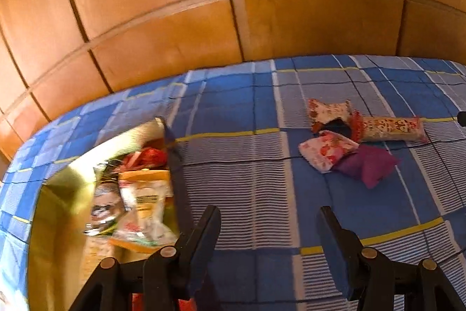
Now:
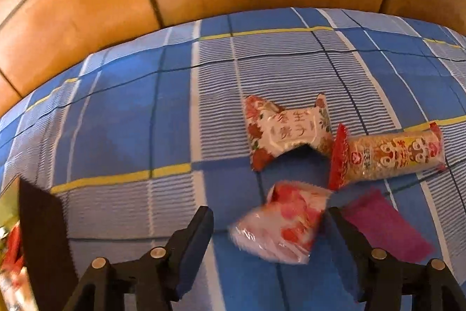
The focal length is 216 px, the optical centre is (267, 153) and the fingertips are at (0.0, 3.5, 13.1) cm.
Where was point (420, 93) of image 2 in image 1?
[413, 104]
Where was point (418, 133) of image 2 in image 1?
[403, 118]
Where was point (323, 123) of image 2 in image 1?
[347, 110]
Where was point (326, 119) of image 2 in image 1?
[349, 109]
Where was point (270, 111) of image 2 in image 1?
[321, 104]
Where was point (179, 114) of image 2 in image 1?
[270, 107]
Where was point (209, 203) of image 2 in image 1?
[289, 145]
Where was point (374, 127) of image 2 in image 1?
[377, 115]
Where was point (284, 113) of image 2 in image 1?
[328, 105]
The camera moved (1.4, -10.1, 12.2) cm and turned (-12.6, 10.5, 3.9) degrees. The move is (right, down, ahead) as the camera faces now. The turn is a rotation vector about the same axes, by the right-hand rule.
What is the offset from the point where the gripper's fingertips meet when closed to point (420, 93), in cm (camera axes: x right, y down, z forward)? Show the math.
Same point in image 1: (413, 104)
Lens distortion: too large to triangulate
Depth ≈ 19.0 cm
Right of the camera ≈ 17.1 cm
Down from the camera ≈ -6.6 cm
From the fingertips = (right, down, depth) - fingertips = (17.1, -6.6, 19.0) - (0.0, 3.5, 13.1) = (17.1, -10.1, 5.9) cm
Would closing now pinch that exact spot? no
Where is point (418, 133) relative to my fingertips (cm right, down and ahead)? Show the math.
Same point in image 1: (403, 118)
Lens distortion: too large to triangulate
Depth ≈ 14.0 cm
Right of the camera ≈ 11.9 cm
Down from the camera ≈ -1.5 cm
From the fingertips = (right, down, depth) - fingertips = (11.9, -1.5, 14.0) - (0.0, 3.5, 13.1) = (11.9, -5.0, 0.9) cm
Would closing now pinch that exact spot? no
